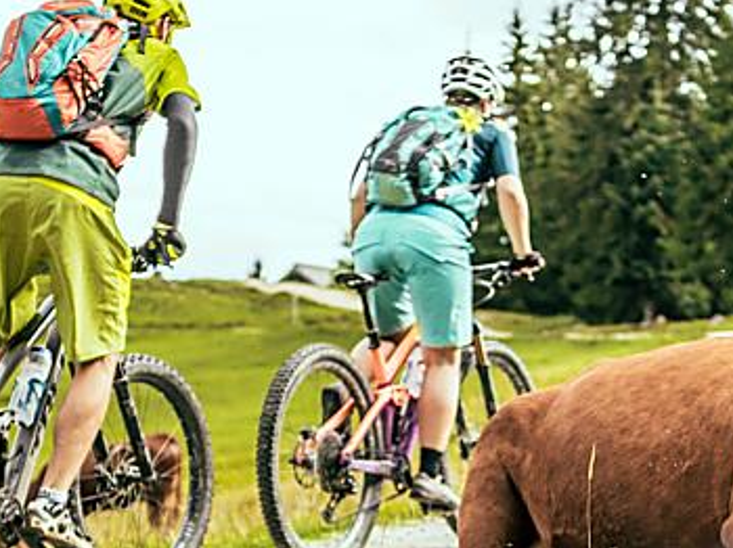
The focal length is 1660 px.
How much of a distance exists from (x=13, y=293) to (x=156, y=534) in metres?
2.60

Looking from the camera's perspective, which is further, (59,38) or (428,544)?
(428,544)

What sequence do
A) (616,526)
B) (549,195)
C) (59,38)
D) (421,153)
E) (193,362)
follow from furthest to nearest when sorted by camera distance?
(549,195) > (193,362) > (421,153) > (59,38) > (616,526)

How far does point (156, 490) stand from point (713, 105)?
149 feet

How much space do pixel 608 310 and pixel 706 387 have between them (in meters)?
50.0

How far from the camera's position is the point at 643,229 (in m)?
54.4

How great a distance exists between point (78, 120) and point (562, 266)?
5047cm

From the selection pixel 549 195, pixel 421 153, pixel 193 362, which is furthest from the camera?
pixel 549 195

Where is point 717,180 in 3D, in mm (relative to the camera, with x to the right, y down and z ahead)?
(10981, -2936, 51876)

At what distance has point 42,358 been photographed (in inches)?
307

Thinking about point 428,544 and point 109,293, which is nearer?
point 109,293

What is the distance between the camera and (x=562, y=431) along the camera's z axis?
601 centimetres

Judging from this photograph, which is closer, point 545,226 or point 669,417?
point 669,417

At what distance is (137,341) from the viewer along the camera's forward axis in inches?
2001

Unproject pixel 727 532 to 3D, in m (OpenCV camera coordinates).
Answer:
(1.14, 0.81, 5.13)

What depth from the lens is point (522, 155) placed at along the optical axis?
2481 inches

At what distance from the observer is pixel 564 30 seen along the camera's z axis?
6593 cm

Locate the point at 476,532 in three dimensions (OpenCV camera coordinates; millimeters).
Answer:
(408, 963, 6147)

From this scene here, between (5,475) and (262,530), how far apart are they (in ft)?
13.5

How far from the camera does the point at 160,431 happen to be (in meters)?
9.78

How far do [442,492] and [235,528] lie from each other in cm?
254

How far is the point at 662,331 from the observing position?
42.0m

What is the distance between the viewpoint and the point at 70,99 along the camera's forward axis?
748 centimetres
